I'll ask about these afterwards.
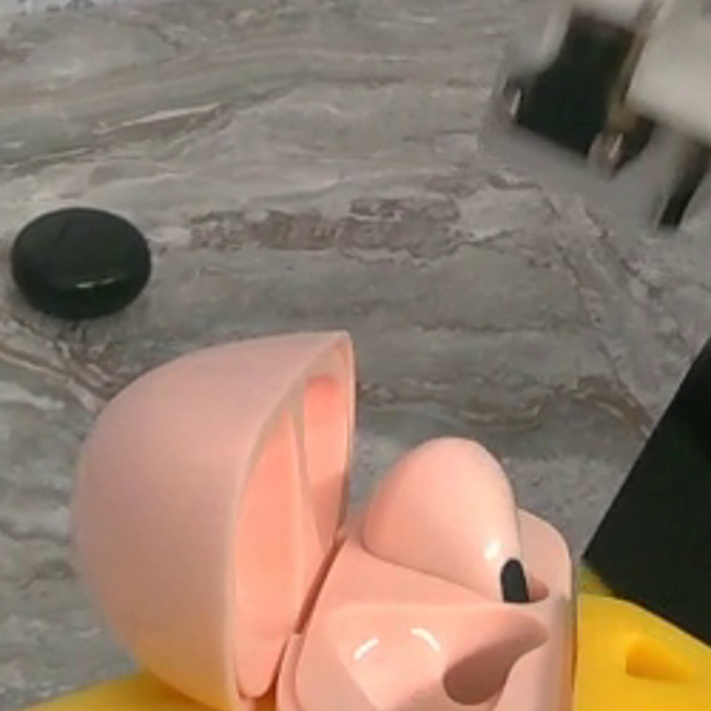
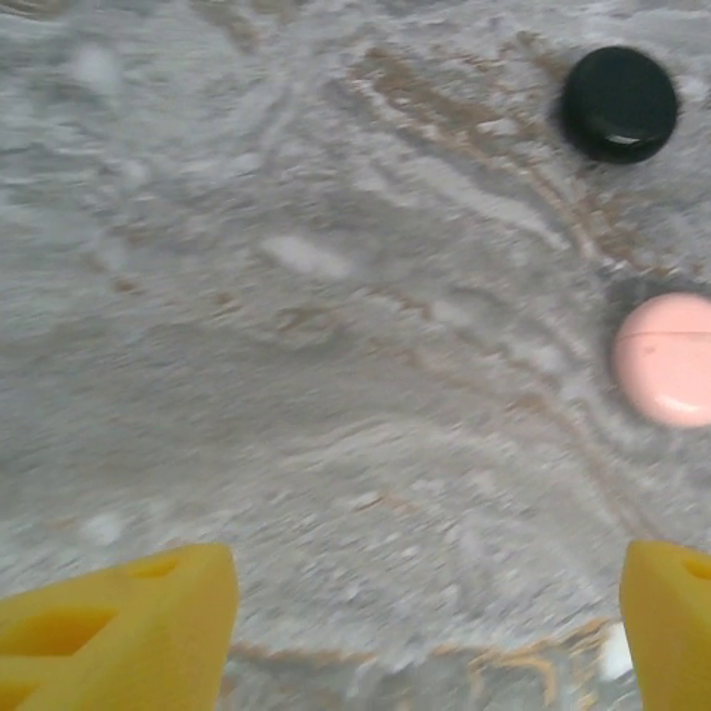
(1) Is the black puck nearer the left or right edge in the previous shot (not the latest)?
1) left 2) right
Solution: 1
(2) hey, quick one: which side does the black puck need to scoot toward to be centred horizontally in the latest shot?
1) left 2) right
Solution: 1
